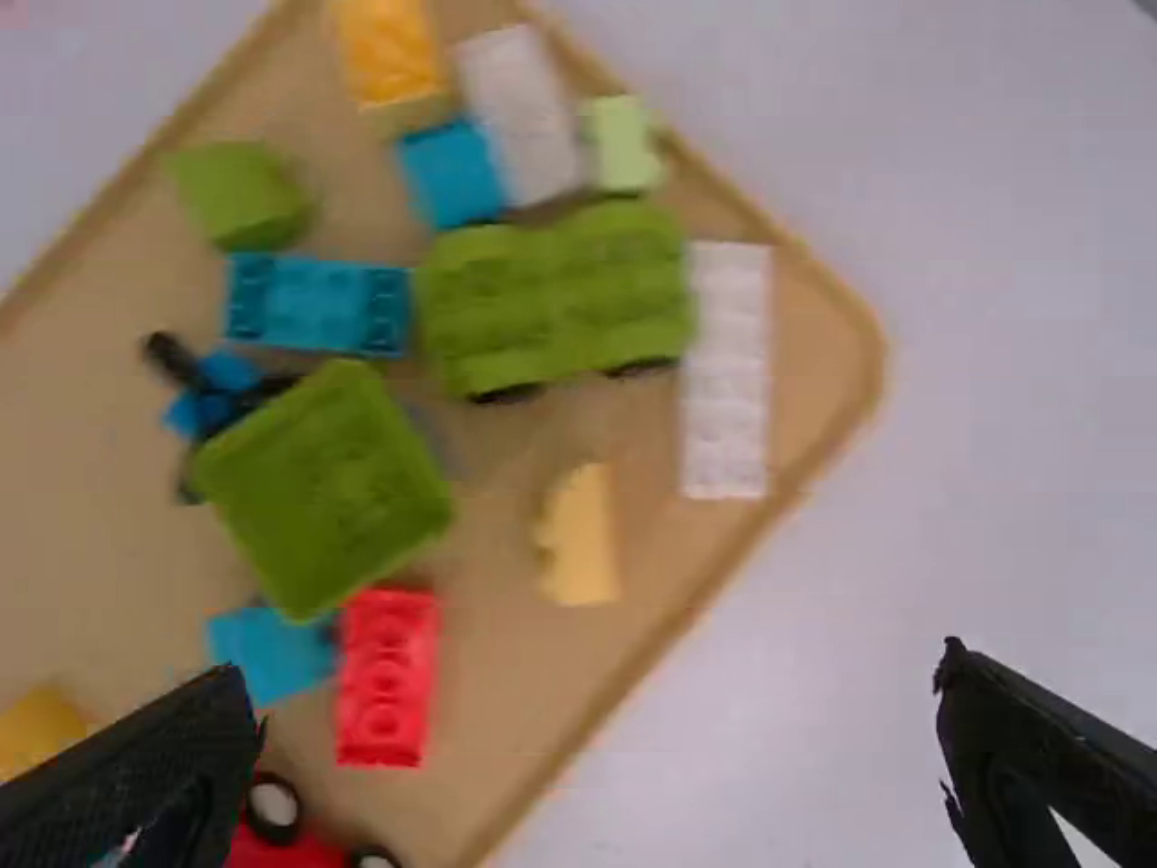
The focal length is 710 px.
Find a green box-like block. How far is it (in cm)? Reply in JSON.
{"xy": [326, 489], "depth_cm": 24.0}
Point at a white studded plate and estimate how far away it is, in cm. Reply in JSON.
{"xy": [725, 373], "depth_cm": 26.6}
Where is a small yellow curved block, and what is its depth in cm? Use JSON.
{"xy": [581, 537], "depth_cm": 24.1}
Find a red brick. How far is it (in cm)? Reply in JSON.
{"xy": [385, 675], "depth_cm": 25.5}
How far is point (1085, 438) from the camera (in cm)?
28.5
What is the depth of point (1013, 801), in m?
0.082
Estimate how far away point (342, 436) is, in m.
0.240
